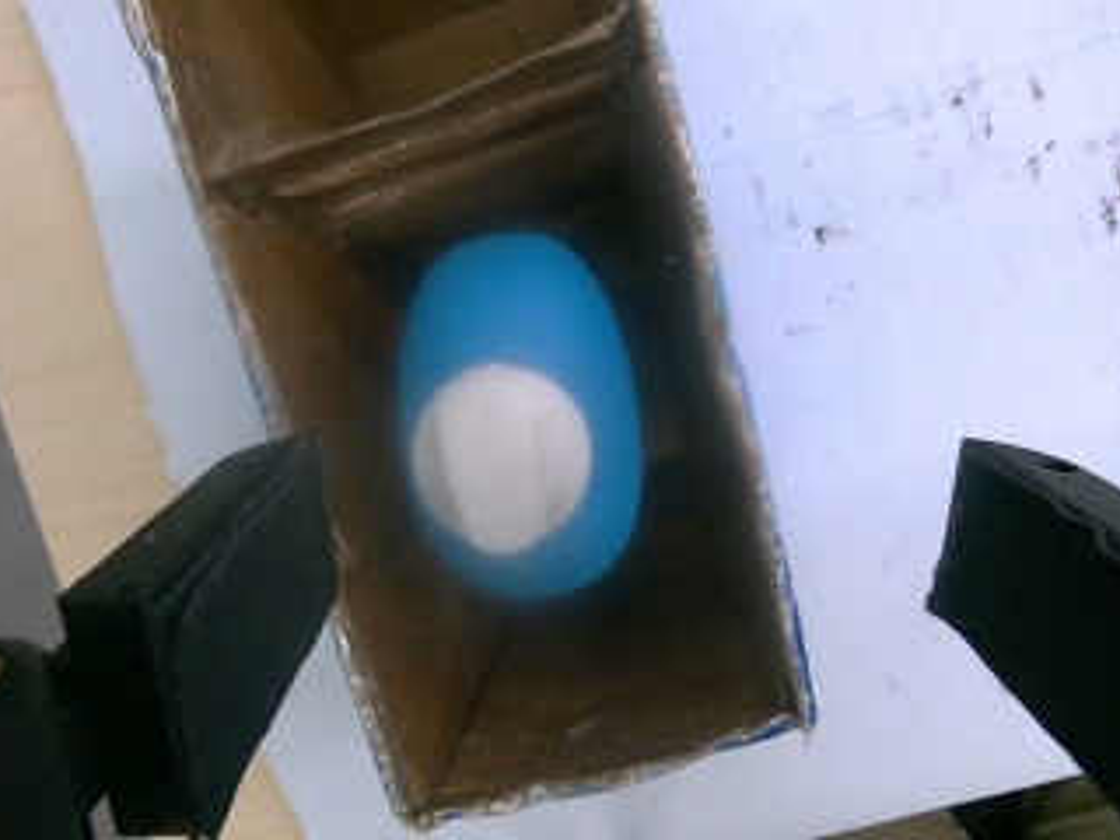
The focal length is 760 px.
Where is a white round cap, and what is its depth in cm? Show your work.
Pixel: (519, 435)
Edge pixels: (437, 392), (566, 520)
Span in pixels = sqrt((566 - 437)^2 + (520 - 392)^2) = 182 px
Actual span ≈ 3.2 cm
Distance from the camera = focal length * actual span / span in pixels = 760 * 3.2 / 182 = 13.4 cm
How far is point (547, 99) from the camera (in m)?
0.187
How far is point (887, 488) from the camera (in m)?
0.323
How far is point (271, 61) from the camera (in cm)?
22.3
